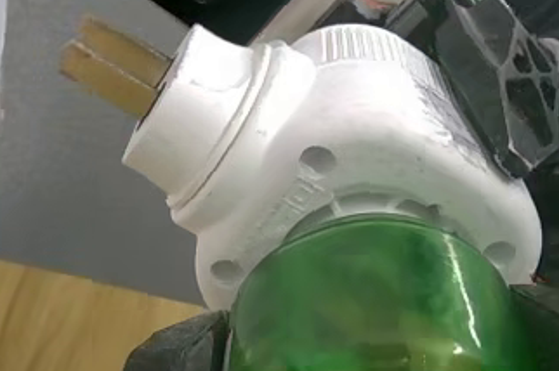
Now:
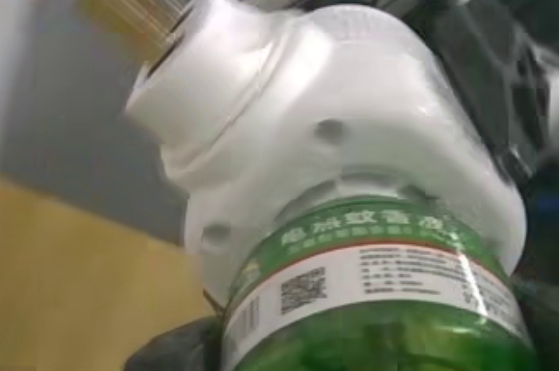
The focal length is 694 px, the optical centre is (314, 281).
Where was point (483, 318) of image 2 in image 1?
moved
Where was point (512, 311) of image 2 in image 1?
on the gripper
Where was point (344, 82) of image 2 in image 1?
moved
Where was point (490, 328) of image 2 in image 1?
moved
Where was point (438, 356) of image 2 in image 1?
moved
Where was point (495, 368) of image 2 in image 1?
on the gripper
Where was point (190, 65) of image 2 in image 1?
moved
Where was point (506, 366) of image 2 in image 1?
on the gripper
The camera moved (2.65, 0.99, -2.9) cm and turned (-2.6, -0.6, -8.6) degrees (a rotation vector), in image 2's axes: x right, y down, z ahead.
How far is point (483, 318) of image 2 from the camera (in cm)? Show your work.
In image 1: it moved, so can't triangulate
Depth ≈ 7.8 cm
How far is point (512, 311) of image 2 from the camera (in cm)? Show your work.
In image 1: it moves with the camera, so can't triangulate
Depth ≈ 8.5 cm
